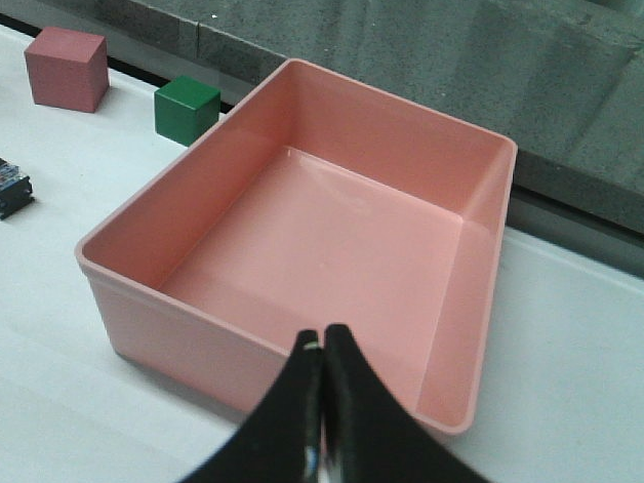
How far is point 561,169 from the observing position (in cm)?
49.4

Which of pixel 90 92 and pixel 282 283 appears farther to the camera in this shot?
pixel 90 92

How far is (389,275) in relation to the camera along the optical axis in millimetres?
465

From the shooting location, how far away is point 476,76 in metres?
0.598

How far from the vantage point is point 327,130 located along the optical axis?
53.8 centimetres

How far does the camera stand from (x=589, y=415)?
1.352 feet

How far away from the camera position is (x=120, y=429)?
0.324 meters

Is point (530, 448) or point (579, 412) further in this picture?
point (579, 412)

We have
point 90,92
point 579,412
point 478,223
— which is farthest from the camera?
point 90,92

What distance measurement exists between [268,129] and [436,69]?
225mm

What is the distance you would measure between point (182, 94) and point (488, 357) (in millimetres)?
385

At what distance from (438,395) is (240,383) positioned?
13.1cm

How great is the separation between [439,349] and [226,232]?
8.22 inches

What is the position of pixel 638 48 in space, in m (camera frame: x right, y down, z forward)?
(0.511, -0.312, 0.815)

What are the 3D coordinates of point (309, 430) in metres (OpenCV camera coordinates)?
(-0.002, 0.027, 0.075)

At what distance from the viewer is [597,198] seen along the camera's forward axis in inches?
19.67

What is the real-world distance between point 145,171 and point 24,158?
0.351 feet

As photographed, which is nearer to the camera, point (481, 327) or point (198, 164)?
point (481, 327)

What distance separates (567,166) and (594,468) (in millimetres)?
267

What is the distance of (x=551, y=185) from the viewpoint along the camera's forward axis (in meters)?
0.508

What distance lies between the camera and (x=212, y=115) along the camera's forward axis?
0.538 meters

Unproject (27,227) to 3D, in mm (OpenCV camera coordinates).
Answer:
(-242, -12, 418)

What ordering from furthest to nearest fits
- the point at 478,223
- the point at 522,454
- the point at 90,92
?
the point at 90,92
the point at 478,223
the point at 522,454
